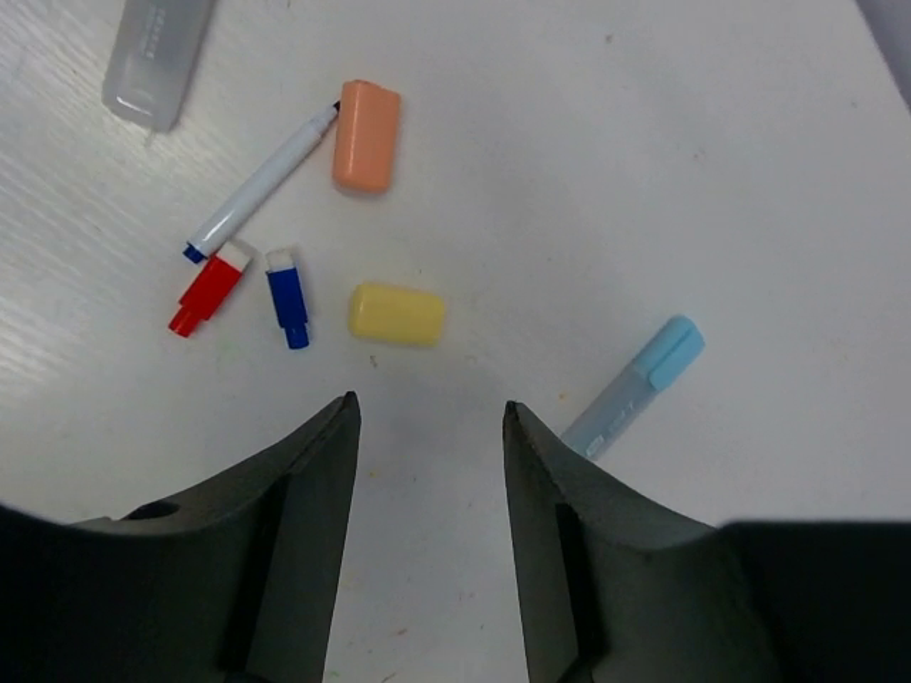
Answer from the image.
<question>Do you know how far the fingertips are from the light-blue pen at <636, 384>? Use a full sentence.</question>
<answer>The gap between the jaw tips and the light-blue pen at <636, 384> is about 189 millimeters.</answer>
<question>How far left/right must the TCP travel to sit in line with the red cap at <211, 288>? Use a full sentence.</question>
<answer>The sideways correction needed to align the end effector with the red cap at <211, 288> is 89 millimeters to the left.</answer>
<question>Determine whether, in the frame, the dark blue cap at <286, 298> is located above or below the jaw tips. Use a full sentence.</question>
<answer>In the frame, the dark blue cap at <286, 298> is above the jaw tips.</answer>
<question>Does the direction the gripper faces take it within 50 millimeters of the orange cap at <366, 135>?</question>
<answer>Yes.</answer>
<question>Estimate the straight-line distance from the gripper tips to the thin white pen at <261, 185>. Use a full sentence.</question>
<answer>Right now, the thin white pen at <261, 185> is 130 millimeters from the gripper tips.</answer>
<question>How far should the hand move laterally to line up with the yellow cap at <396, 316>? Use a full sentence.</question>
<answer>The off-center distance of the yellow cap at <396, 316> from the gripper centerline is 19 millimeters to the left.</answer>
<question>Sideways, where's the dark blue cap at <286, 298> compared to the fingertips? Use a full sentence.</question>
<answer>Lining my fingers up with the dark blue cap at <286, 298> takes a sideways move of 62 millimeters to the left.</answer>
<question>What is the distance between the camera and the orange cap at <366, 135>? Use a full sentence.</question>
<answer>The z-distance from the camera to the orange cap at <366, 135> is 220 millimeters.</answer>
